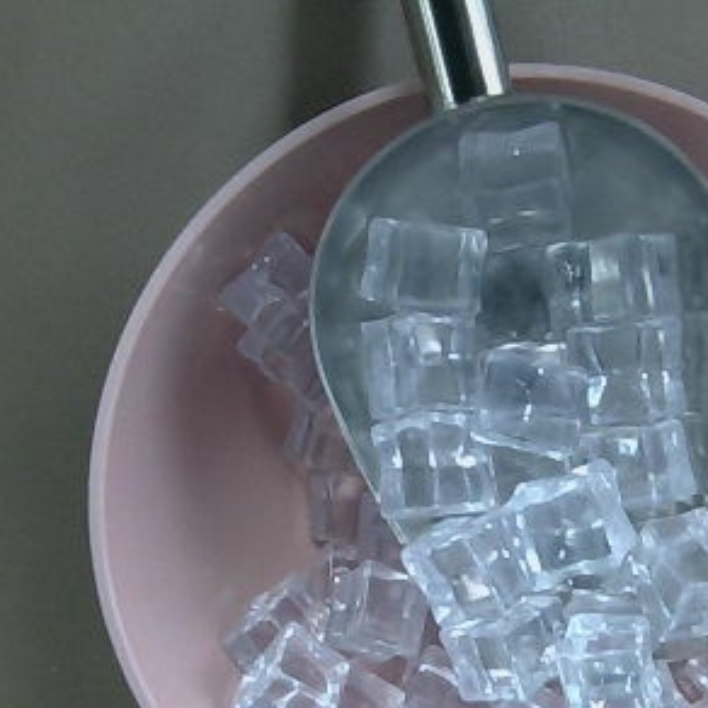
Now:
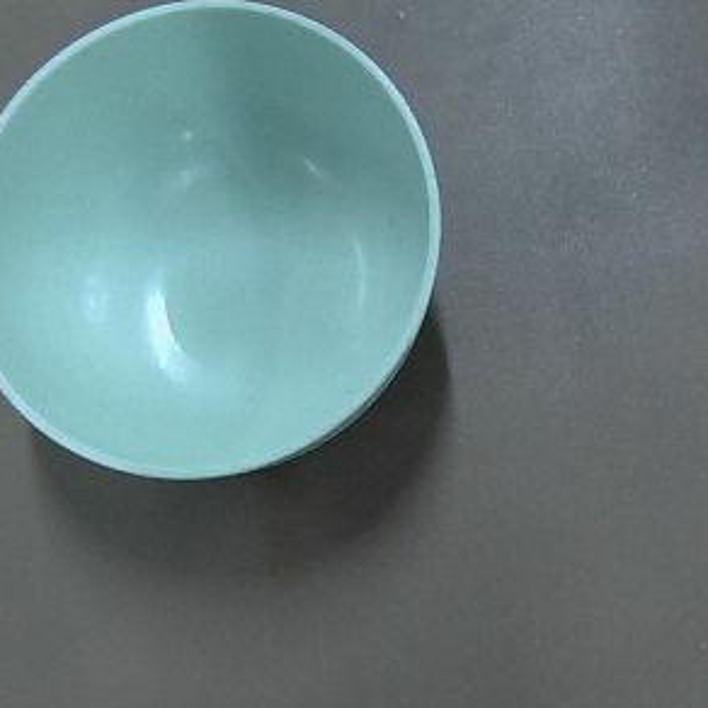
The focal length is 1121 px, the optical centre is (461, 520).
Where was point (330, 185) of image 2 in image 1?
out of view
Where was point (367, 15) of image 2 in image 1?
out of view
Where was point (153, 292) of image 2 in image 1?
out of view
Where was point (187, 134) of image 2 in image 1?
out of view
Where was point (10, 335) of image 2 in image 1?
out of view
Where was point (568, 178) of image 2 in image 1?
out of view
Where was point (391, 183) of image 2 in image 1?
out of view
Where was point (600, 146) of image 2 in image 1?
out of view
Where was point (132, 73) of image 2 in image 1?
out of view
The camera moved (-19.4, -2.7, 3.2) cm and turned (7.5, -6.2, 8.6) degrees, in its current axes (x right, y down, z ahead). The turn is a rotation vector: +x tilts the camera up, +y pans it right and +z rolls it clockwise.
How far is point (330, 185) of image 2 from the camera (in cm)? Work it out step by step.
Same point in image 1: out of view, so can't triangulate
Depth ≈ 34.8 cm
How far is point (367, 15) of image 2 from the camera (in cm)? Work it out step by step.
Same point in image 1: out of view, so can't triangulate
Depth ≈ 36.5 cm
